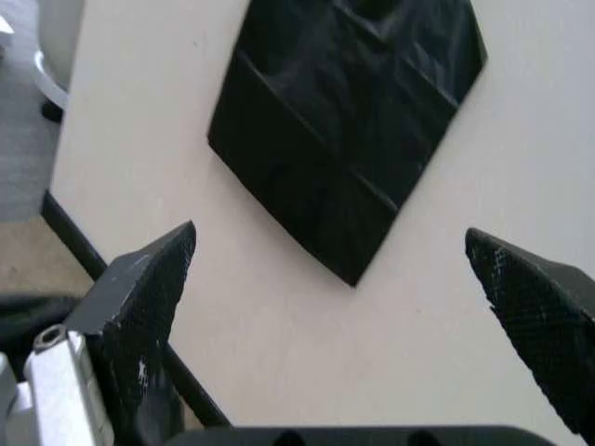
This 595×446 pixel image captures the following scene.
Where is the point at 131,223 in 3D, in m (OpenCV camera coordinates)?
(-0.353, -0.003, 0.658)

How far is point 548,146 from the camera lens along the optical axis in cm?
35.4

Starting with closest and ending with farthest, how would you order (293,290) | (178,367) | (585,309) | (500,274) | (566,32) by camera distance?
(585,309) → (500,274) → (566,32) → (293,290) → (178,367)

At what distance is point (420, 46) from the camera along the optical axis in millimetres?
374

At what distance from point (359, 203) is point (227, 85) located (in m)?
0.248

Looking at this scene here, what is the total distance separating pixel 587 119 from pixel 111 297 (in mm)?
471

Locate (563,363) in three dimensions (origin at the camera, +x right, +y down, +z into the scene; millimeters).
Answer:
(69, 26, 75)

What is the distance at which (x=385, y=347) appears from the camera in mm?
463

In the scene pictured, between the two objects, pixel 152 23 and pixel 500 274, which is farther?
pixel 152 23

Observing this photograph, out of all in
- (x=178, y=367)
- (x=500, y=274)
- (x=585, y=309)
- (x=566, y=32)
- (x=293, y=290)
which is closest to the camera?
(x=585, y=309)

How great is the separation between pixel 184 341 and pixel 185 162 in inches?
11.23

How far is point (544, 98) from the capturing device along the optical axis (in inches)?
13.76

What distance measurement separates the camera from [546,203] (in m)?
0.361

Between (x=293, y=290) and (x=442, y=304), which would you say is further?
(x=293, y=290)

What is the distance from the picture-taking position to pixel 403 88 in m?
0.387

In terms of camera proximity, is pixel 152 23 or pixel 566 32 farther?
pixel 152 23

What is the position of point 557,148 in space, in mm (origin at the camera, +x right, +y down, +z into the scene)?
(312, -68, 350)

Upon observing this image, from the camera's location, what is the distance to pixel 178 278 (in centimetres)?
10.2

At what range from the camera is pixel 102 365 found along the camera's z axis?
0.067 metres

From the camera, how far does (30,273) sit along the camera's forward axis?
0.653m

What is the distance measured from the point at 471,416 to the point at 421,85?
352 mm

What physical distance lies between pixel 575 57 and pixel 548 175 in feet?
0.325

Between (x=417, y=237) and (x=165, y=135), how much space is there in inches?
18.81
